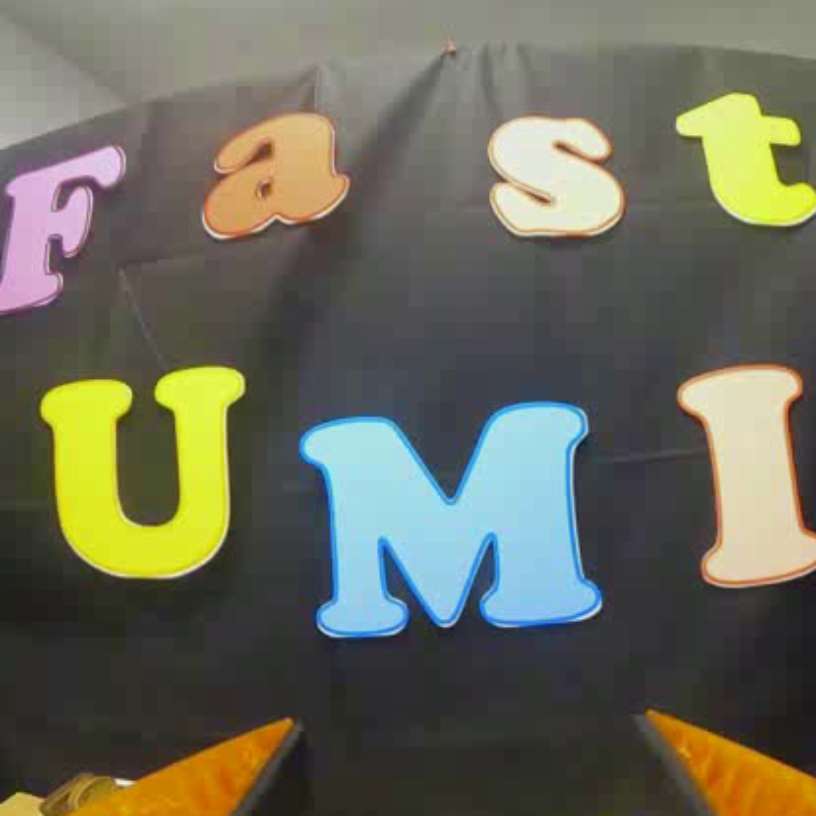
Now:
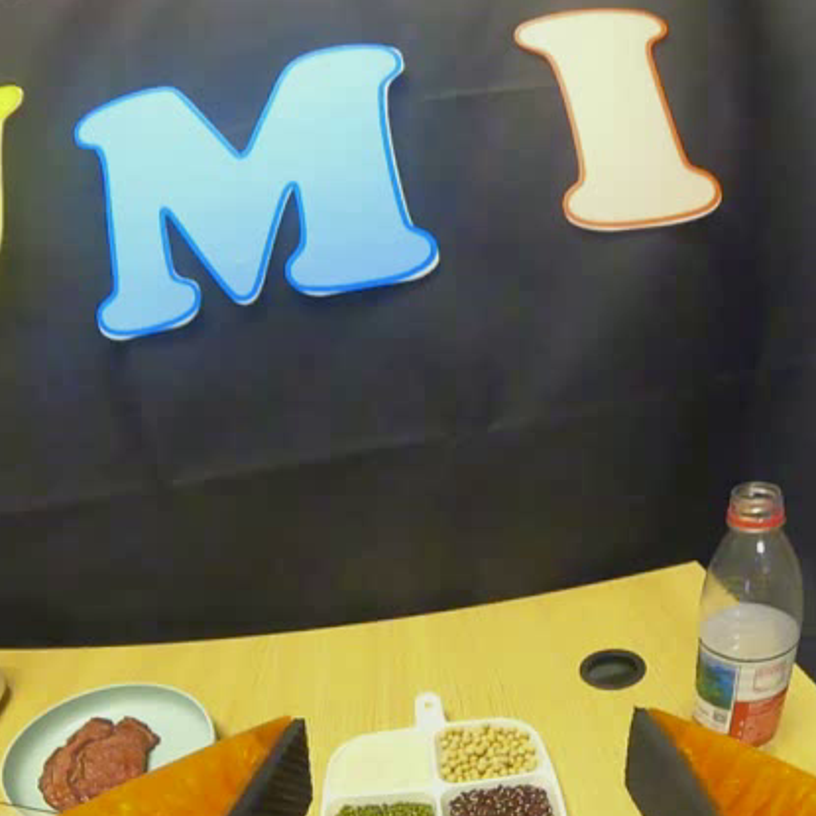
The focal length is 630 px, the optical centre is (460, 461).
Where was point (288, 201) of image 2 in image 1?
[486, 549]
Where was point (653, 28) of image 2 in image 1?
[792, 386]
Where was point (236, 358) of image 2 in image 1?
[432, 659]
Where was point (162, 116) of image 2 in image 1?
[381, 449]
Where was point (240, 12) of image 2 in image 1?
[444, 331]
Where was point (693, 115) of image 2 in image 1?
[812, 473]
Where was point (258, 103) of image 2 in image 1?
[465, 452]
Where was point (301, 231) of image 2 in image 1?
[495, 574]
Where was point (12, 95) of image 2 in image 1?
[234, 381]
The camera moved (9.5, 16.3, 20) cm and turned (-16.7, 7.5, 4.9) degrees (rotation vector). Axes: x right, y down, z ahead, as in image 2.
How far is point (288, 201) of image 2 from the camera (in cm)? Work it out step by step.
Match in image 1: (486, 549)
Lens distortion: too large to triangulate
Depth ≈ 51.2 cm
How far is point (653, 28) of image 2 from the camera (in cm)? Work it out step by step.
Match in image 1: (792, 386)
Lens distortion: too large to triangulate
Depth ≈ 48.5 cm
